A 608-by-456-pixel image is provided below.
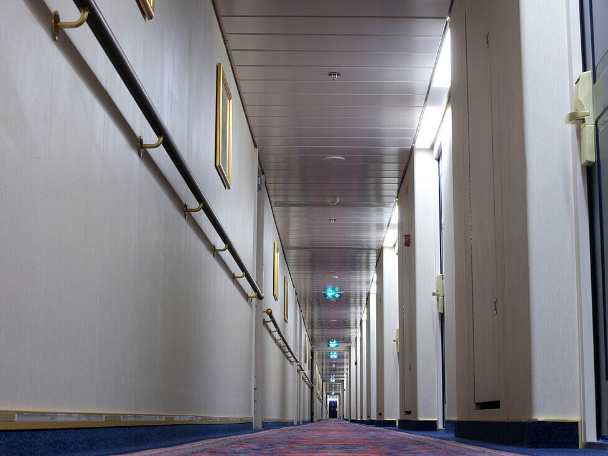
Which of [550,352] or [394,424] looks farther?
[394,424]

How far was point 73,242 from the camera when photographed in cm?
199

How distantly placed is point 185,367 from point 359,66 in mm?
3158

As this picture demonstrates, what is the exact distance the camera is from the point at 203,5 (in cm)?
438

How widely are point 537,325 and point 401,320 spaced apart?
6242 millimetres

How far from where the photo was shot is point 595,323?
2.89 metres

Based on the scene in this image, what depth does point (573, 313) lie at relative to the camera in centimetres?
292

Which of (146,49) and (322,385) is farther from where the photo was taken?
(322,385)

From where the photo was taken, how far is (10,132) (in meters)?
1.59

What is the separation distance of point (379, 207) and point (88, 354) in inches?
318

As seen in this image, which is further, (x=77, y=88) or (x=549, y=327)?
(x=549, y=327)

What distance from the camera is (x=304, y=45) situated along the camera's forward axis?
548 centimetres

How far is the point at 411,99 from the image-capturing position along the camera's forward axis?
21.1 ft

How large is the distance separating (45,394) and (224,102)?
3747 millimetres

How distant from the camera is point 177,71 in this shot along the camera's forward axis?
11.7 feet

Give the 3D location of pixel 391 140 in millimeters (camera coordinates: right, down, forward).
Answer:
(943, -943, 7468)

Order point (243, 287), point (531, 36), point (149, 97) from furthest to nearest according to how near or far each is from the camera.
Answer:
point (243, 287)
point (531, 36)
point (149, 97)

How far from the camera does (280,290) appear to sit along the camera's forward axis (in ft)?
38.4

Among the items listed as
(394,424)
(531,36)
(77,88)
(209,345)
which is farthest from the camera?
(394,424)

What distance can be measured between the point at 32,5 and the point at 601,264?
90.9 inches

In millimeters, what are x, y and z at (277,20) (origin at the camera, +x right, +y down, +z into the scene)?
(-195, -1516, 5083)

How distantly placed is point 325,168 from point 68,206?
6.57 m

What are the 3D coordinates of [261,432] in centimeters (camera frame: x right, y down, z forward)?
(-38, 185, 632)
